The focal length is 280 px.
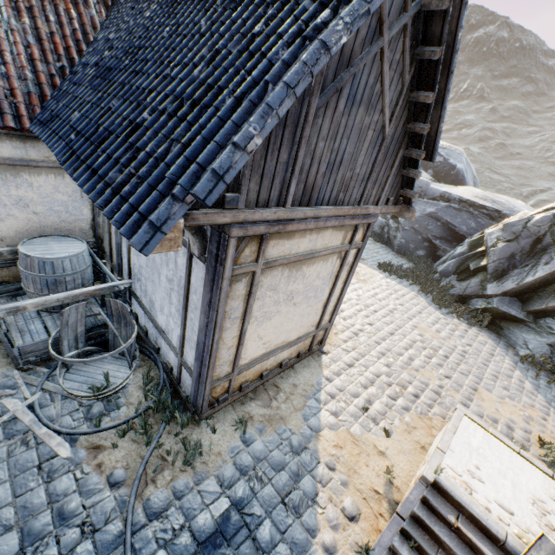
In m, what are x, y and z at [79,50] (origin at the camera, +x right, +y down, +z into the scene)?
(-3.60, -4.12, 5.04)

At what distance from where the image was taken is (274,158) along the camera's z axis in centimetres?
263

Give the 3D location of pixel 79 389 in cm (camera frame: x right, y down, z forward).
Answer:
(-283, 161, 397)

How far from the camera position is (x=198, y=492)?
3266 mm

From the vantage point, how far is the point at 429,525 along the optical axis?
308 cm

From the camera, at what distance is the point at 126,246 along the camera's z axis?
4.92 m

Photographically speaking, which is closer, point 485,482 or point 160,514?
point 160,514

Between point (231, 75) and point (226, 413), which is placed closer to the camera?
point (231, 75)

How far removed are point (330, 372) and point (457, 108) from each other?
3149 inches

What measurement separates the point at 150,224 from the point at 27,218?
15.3 feet

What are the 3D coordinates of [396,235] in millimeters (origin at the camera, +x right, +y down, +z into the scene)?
(5643, -1990, 13133)

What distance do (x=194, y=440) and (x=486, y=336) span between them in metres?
8.49

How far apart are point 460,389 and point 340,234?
4528mm

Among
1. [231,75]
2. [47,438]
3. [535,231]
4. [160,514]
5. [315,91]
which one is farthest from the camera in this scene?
[535,231]

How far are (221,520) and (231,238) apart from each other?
3112 millimetres

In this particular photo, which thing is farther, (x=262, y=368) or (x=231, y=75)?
(x=262, y=368)

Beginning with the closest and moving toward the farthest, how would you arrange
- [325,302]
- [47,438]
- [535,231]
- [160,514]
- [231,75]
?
[231,75] < [160,514] < [47,438] < [325,302] < [535,231]

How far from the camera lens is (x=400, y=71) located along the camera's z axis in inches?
129

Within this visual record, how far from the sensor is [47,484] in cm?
301

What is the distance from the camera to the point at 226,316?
10.8ft

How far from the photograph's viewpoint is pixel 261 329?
3.98 metres

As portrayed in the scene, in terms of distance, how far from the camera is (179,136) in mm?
2229

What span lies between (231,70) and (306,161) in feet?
3.49
